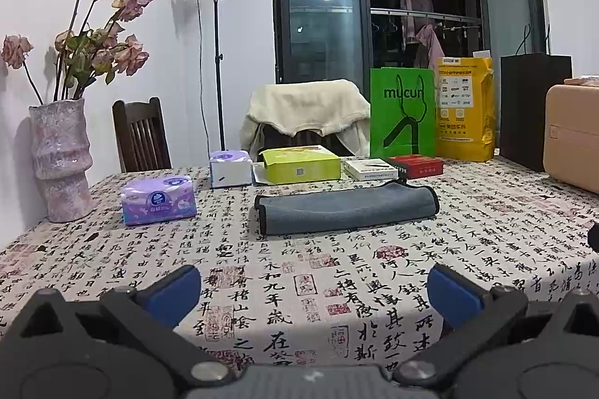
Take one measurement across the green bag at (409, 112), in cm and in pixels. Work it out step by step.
Actual span: about 18.5 cm
Edges: (371, 113), (435, 112)
Span in pixels = sqrt((435 - 371)^2 + (113 - 112)^2) = 64 px
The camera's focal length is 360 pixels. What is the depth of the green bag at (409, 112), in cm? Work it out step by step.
Depth = focal length * actual span / span in pixels = 360 * 18.5 / 64 = 104.1 cm
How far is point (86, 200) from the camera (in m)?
0.633
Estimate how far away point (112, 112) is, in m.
1.045
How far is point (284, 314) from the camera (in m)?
0.339
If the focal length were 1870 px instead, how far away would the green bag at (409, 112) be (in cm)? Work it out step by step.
Depth = focal length * actual span / span in pixels = 1870 * 18.5 / 64 = 540.5 cm
